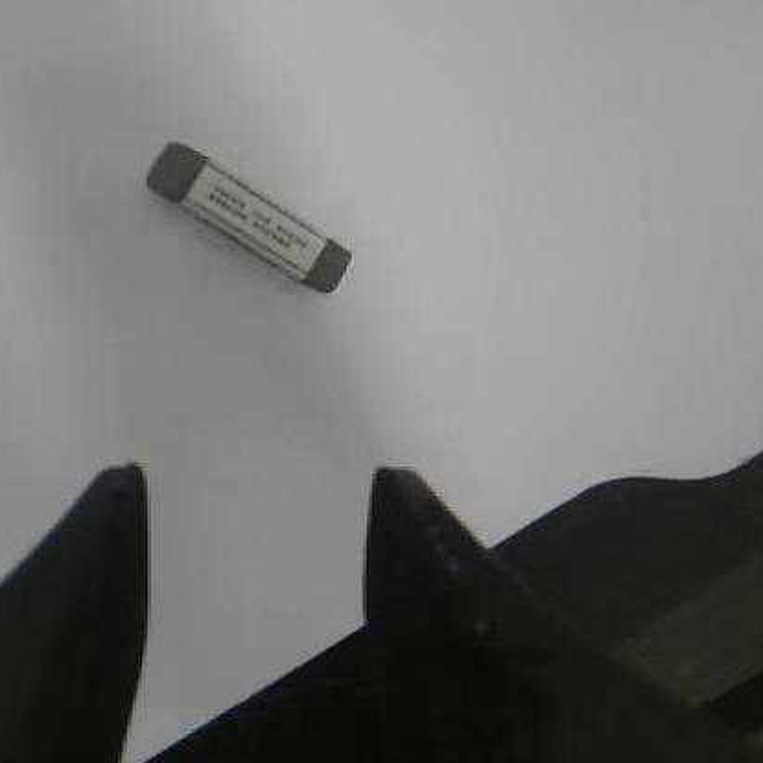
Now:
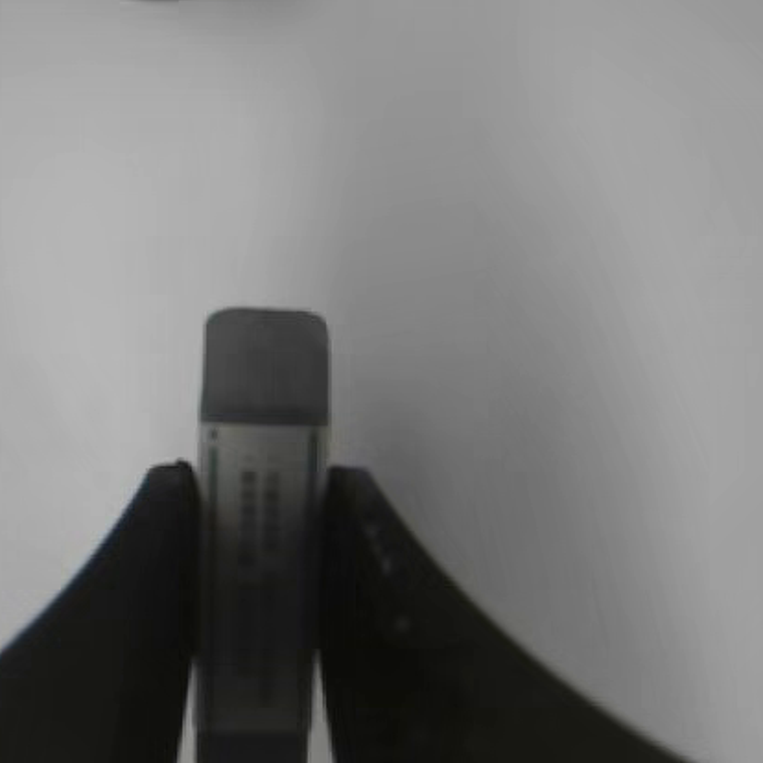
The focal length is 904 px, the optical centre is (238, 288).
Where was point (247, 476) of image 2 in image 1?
moved
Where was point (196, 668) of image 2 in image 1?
on the gripper
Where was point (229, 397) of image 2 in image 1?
moved
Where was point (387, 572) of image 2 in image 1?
on the gripper
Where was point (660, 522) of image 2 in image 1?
[288, 32]
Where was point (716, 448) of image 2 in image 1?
out of view
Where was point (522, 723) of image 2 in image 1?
on the gripper
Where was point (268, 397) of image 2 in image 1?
moved
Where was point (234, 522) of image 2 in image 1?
moved
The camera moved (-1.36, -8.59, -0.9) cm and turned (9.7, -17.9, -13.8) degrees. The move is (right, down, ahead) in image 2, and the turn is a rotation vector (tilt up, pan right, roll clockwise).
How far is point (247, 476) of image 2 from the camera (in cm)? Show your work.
In image 1: it moved, so can't triangulate
Estimated depth ≈ 10.8 cm
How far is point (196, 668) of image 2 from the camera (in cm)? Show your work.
In image 1: it moves with the camera, so can't triangulate
Estimated depth ≈ 11.3 cm
